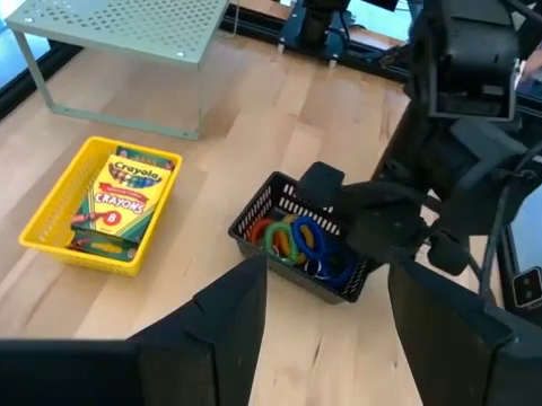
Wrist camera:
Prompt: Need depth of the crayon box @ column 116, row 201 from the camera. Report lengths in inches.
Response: 15.6

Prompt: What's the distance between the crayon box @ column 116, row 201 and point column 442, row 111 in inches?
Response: 12.8

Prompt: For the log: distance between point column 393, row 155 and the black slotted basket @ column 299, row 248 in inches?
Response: 6.3

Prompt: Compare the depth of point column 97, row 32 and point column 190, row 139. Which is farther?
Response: point column 190, row 139

